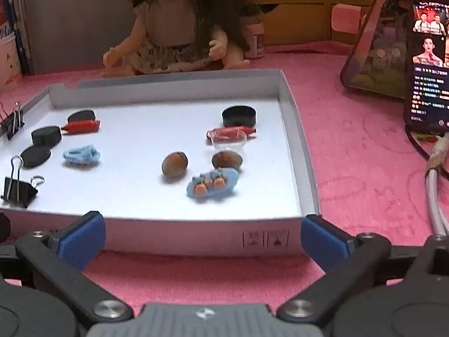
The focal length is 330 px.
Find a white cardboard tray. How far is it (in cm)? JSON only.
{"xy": [150, 118], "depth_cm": 35.3}
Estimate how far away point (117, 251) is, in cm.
19.6
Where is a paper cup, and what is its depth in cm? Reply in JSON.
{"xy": [0, 55], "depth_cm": 48.8}
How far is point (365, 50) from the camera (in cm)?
33.4
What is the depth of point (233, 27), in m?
0.44
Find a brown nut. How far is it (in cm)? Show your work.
Position in the image: (225, 159)
Endpoints: (212, 158), (242, 161)
Span in the image = sqrt((242 - 212)^2 + (161 - 158)^2) = 30 px
Actual span ≈ 2.4 cm
Depth = focal length * actual span / span in the image = 330 * 2.4 / 30 = 26.4 cm
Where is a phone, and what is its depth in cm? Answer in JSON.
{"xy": [443, 47], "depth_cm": 24.6}
